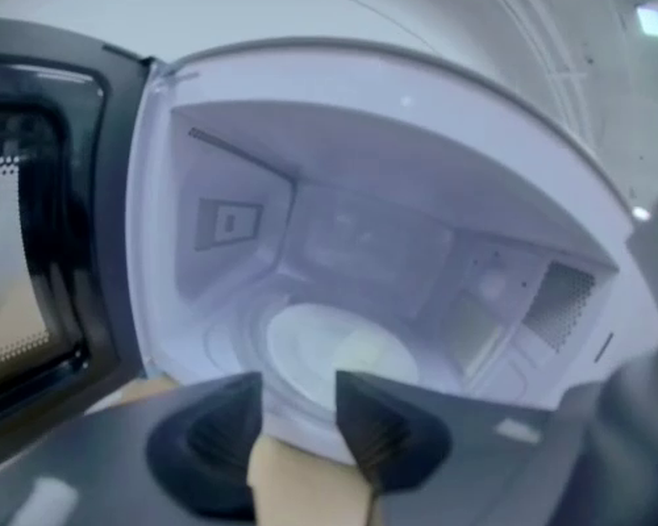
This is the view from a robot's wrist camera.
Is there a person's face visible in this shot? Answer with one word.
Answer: No
What's the distance between the spot at (332, 101) and the spot at (237, 168)? [cm] No need to be exact. Tell me briefly.
Answer: The distance is about 14 cm.
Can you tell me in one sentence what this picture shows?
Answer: A dark two-fingered gripper is in front of an open white microwave with a pale round surface inside it.
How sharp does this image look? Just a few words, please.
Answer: Rather soft and blurry
Based on this photo, what's the distance between the point at (308, 345) and the spot at (373, 449)? [cm] No need to be exact. Tell me briefly.
Answer: Close to 11 cm.
